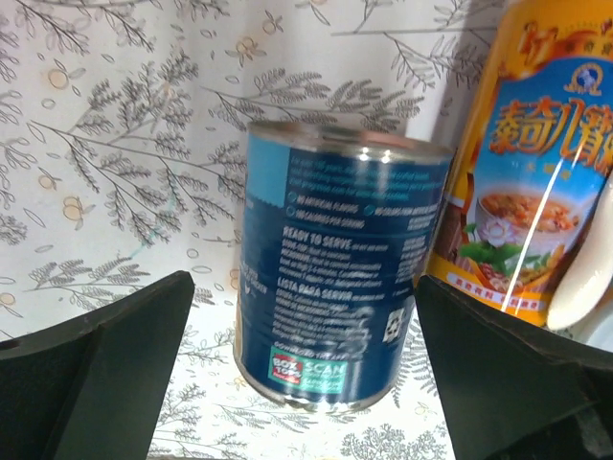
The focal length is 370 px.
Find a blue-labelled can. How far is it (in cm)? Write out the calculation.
Location: (340, 307)
Endpoints: (240, 259), (413, 277)
Size in pixels = √((413 - 240)² + (277 - 259)²) = 174 px
True size ≈ 6.9 cm
Distance = focal length × true size / size in pixels = 370 × 6.9 / 174 = 14.7 cm
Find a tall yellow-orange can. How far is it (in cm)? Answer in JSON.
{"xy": [527, 163], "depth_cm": 14.7}
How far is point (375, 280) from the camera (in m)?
0.14
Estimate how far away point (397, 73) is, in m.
0.19
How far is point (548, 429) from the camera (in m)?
0.07
